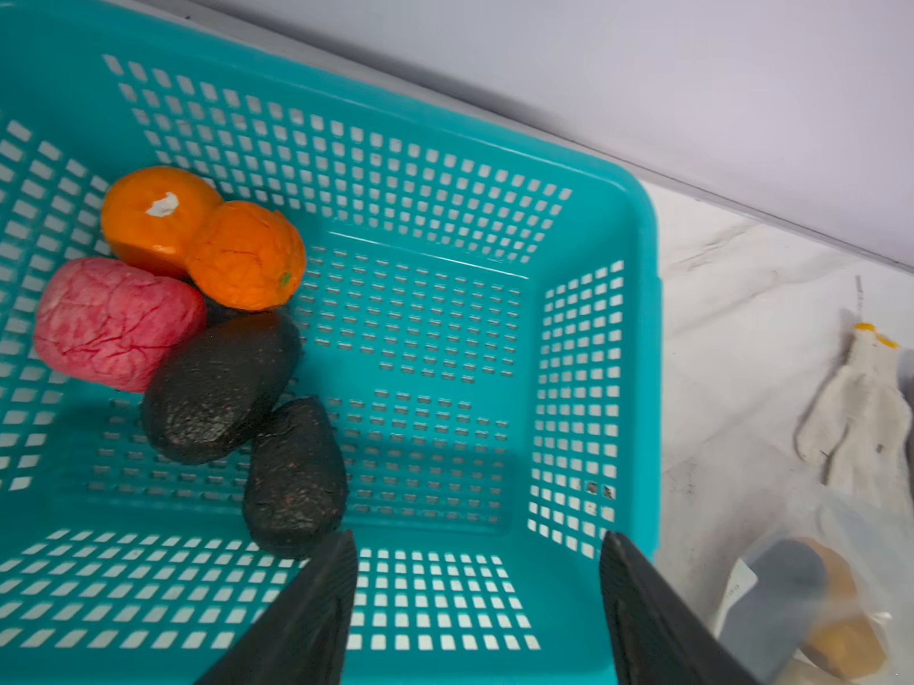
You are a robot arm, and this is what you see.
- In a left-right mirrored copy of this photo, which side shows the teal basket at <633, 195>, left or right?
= left
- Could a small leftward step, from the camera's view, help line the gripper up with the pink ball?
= yes
